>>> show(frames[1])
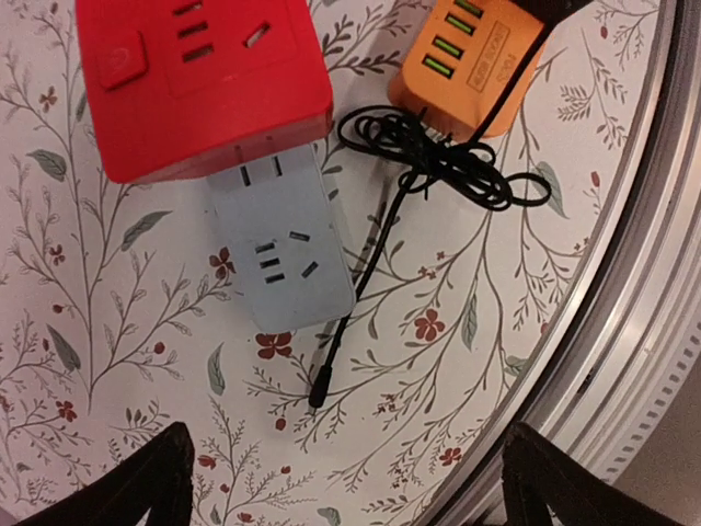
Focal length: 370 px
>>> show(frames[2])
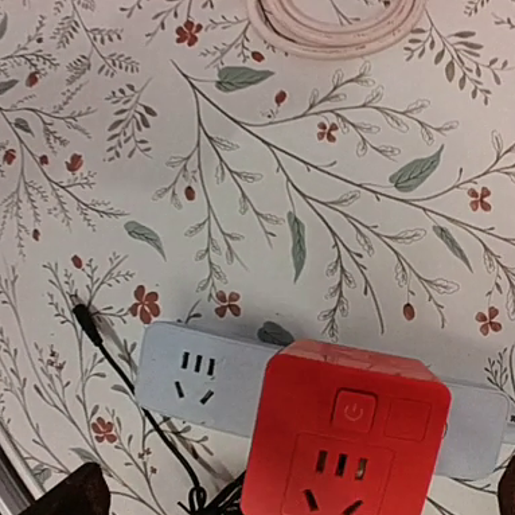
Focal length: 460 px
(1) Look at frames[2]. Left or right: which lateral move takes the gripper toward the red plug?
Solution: right
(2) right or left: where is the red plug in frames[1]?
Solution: left
